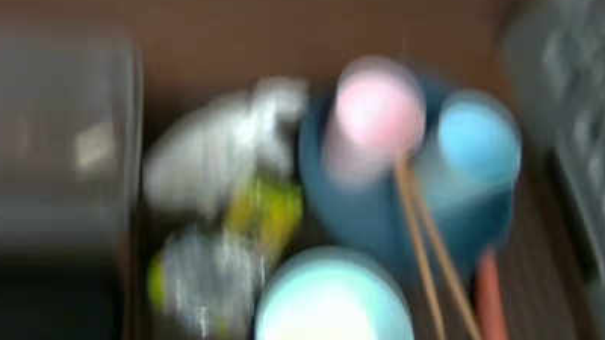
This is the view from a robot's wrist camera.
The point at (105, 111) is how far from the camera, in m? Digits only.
0.44
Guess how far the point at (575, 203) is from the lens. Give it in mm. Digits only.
485
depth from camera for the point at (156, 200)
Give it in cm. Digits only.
41
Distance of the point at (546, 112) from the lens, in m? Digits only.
0.52
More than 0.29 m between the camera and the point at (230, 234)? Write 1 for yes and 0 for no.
1
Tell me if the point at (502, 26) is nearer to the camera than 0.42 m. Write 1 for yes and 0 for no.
0
